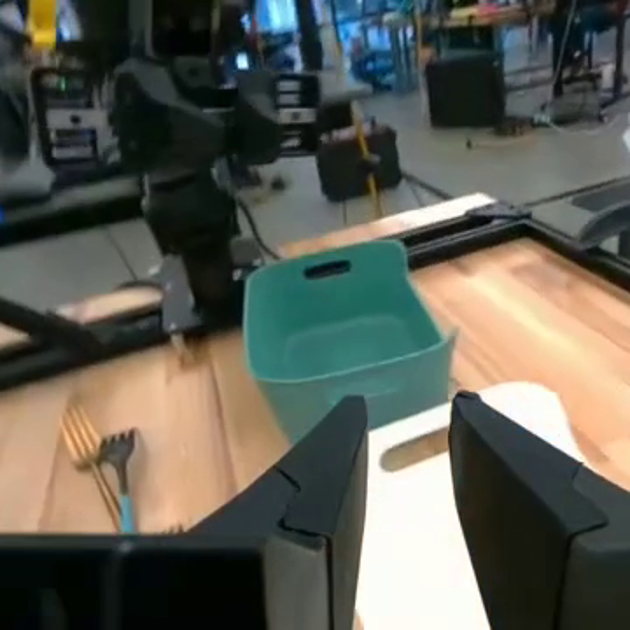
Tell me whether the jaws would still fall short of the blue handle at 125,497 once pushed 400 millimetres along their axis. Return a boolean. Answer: false
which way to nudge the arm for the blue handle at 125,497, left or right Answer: Left, I think.
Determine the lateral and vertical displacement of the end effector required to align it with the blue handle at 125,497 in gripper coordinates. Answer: It's 173 millimetres to the left and 196 millimetres down in the gripper's frame.
